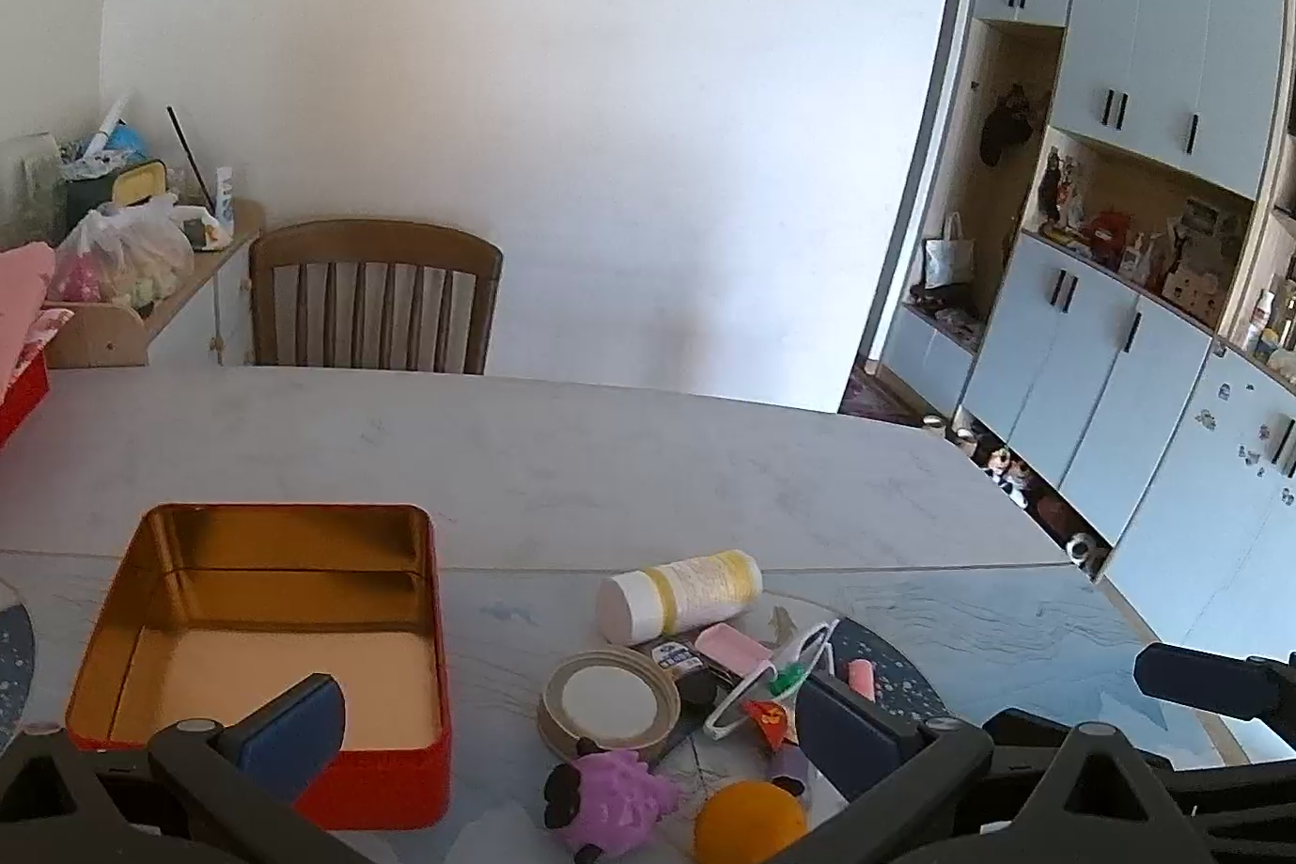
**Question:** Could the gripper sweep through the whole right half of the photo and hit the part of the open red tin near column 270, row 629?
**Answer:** no

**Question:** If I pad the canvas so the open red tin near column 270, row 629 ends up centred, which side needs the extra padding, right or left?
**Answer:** left

